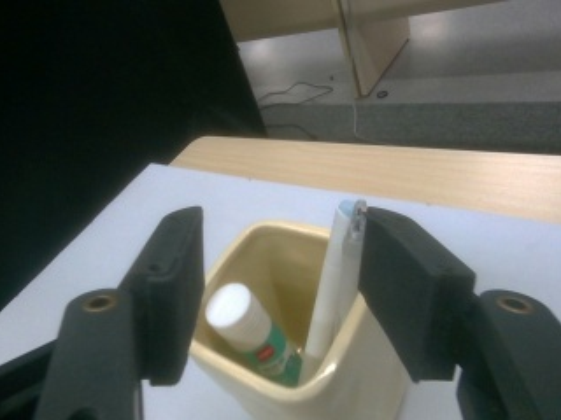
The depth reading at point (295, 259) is 0.22 meters.
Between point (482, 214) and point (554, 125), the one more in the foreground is point (482, 214).
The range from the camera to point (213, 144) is 0.58 meters.
